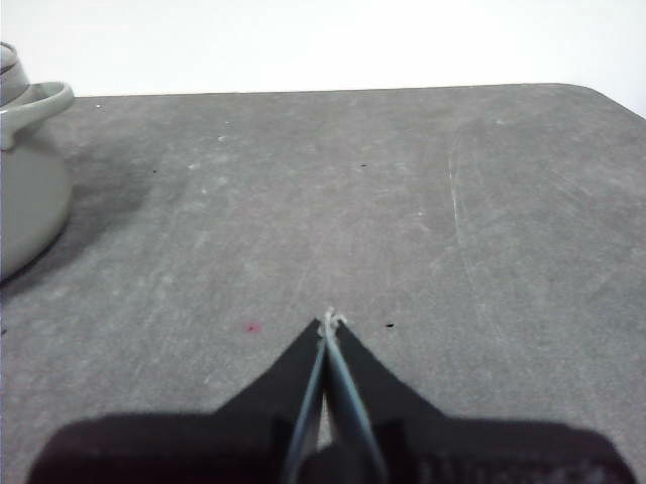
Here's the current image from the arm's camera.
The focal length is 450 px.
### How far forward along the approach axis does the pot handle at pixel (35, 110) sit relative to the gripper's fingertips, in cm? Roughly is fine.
19 cm.

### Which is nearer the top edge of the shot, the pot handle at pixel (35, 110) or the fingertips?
The pot handle at pixel (35, 110).

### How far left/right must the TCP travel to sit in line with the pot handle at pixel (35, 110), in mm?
191 mm to the left.

